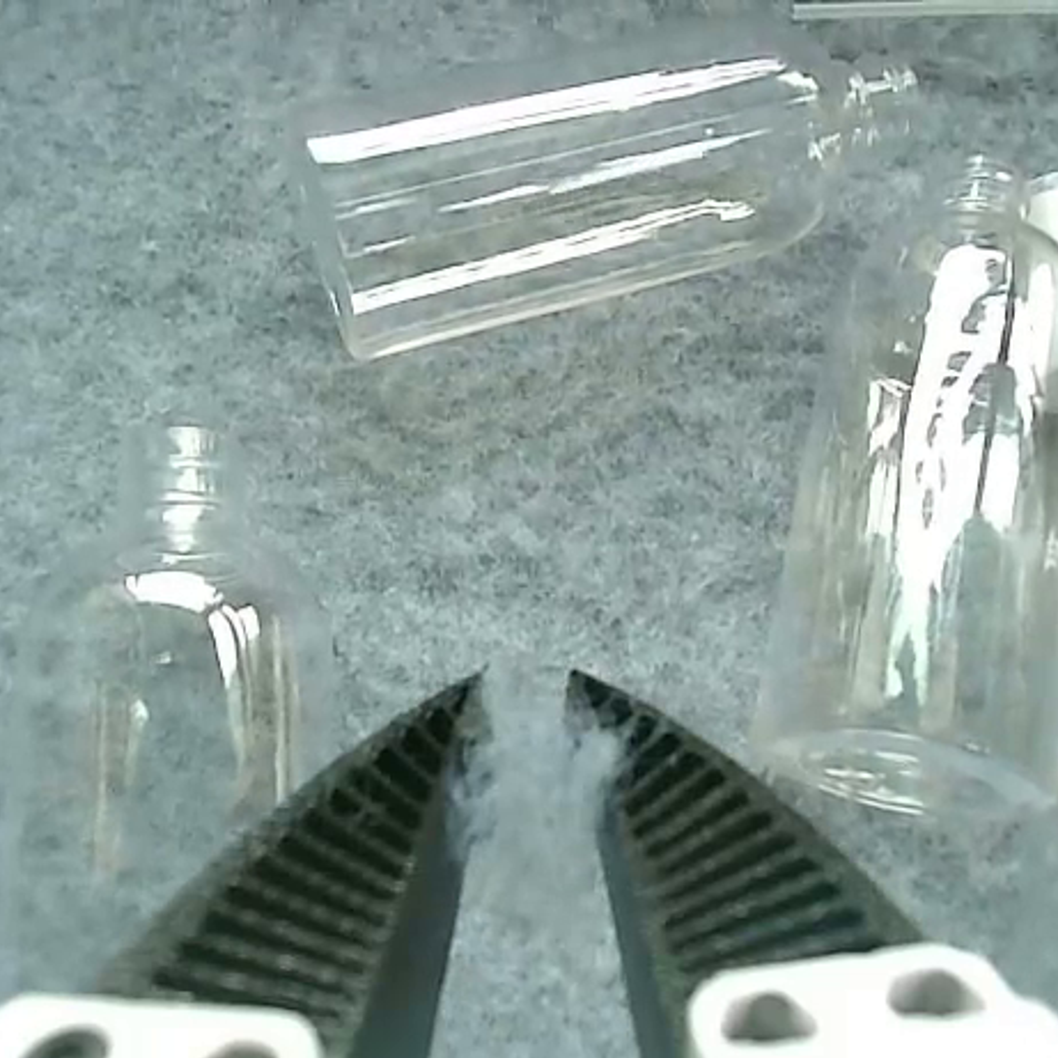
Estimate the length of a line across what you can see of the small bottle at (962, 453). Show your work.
Actual size ≈ 11.7 cm
Edge pixels: (897, 811), (1014, 172)
Apparent size = √((1014 − 897)² + (811 − 172)²) = 650 px
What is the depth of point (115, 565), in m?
0.175
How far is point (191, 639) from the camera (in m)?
0.171
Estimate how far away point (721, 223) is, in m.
0.202
